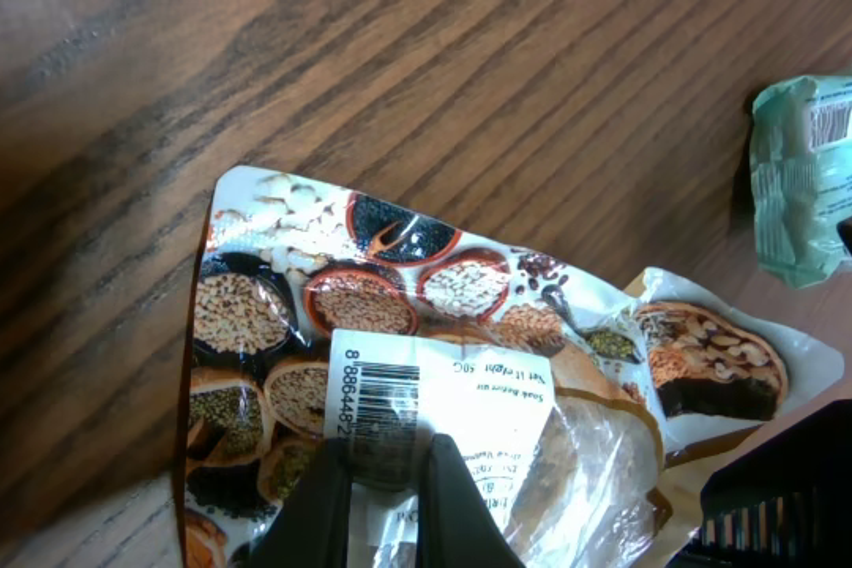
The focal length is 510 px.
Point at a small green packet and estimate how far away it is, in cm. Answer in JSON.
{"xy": [803, 144], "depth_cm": 18.7}
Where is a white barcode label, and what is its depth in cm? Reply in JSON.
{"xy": [829, 115], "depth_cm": 18.7}
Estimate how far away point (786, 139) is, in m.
0.189
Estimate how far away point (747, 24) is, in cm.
17.8
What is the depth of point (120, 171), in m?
0.077
